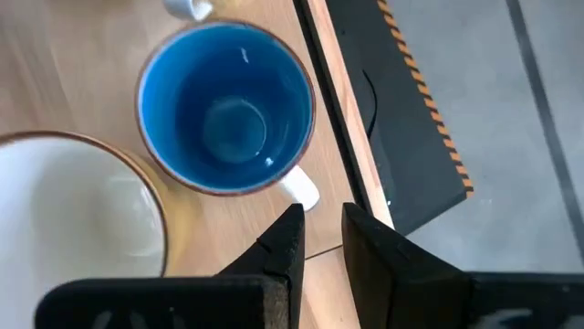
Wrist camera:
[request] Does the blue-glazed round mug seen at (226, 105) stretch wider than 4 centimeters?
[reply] Yes
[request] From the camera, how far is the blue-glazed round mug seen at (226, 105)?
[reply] The depth is 233 millimeters.
